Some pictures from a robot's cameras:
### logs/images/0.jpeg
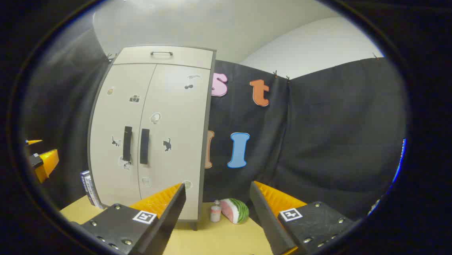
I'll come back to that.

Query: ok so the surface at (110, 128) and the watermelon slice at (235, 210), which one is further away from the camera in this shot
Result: watermelon slice at (235, 210)
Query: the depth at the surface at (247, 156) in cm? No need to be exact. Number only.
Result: 103
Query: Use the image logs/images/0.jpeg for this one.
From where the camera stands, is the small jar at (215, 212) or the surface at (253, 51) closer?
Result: small jar at (215, 212)
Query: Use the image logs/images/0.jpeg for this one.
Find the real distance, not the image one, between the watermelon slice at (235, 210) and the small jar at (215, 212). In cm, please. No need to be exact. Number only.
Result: 14
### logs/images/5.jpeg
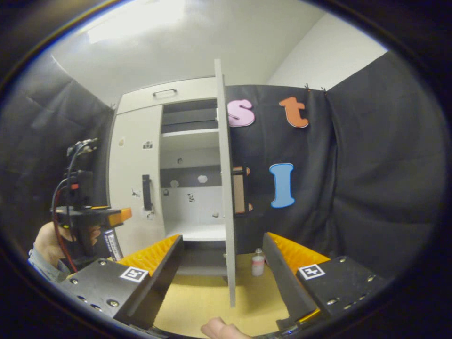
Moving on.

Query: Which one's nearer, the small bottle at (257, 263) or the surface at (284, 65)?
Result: small bottle at (257, 263)
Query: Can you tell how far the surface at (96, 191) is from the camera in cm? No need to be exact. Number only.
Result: 88
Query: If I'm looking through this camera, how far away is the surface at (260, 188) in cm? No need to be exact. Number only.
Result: 93
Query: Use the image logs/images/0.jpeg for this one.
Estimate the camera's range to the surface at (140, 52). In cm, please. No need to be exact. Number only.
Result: 44
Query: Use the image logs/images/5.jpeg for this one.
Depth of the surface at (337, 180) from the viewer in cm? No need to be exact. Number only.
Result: 85
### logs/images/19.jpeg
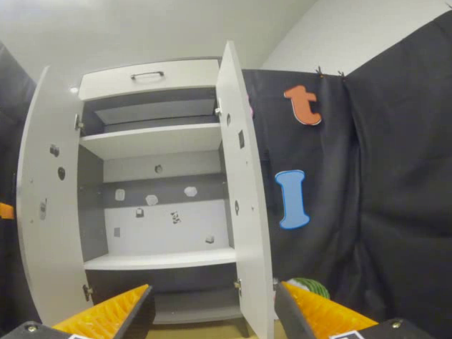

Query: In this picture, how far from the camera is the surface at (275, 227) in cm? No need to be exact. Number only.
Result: 107
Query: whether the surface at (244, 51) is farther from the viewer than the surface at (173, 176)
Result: Yep.
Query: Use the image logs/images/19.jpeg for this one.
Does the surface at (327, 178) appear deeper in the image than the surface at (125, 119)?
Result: Yep.
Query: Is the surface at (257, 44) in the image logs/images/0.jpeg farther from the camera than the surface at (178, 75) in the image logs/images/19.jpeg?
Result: Yep.
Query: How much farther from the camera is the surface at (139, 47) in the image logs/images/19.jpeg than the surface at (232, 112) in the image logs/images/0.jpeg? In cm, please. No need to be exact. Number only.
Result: 107
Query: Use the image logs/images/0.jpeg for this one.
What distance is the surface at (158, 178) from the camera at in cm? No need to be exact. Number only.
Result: 45
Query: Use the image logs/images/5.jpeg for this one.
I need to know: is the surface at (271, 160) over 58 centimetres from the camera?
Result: Yep.
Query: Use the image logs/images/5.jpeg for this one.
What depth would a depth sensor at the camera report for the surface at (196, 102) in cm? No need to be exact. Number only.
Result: 60
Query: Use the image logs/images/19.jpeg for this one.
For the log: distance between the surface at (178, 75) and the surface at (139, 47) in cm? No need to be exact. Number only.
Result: 189
